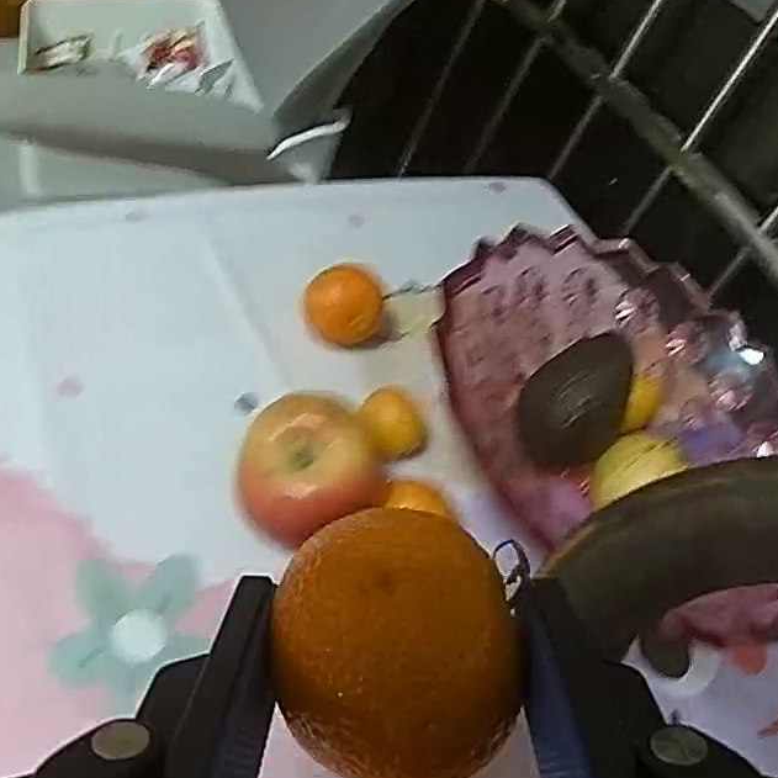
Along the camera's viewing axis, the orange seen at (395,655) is 0.099 m out.
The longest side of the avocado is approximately 0.078 m.
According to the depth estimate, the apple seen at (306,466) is 0.313 m from the camera.
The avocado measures 0.055 m across.
